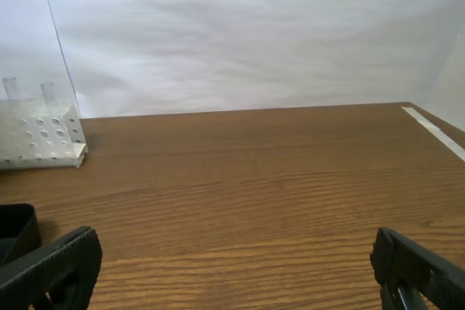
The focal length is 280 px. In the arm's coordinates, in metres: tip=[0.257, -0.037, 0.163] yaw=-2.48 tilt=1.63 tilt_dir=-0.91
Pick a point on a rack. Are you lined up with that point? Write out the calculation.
Rack: pixel (21, 133)
Spot straight below the gripper: below the image
Offset right in the image ≈ -0.327 m
Offset up in the image ≈ 0.271 m
Image right, in the arm's axes = (cos(yaw), sin(yaw)) = (cos(-2.48), sin(-2.48)) = (-0.789, -0.614)
Image up, in the arm's axes = (-sin(yaw), cos(yaw)) = (0.614, -0.789)
Move = offset right × image right + offset up × image up = -0.327 × (-0.789, -0.614) + 0.271 × (0.614, -0.789) = (0.424, -0.013) m
New position = tip + move = (0.257, -0.037) + (0.424, -0.013) = (0.681, -0.050) m
Length of the move = √(0.424² + (-0.013)²) = 0.424 m
Lined up (within 0.02 m)? 0.424 ≥ 0.02, so no
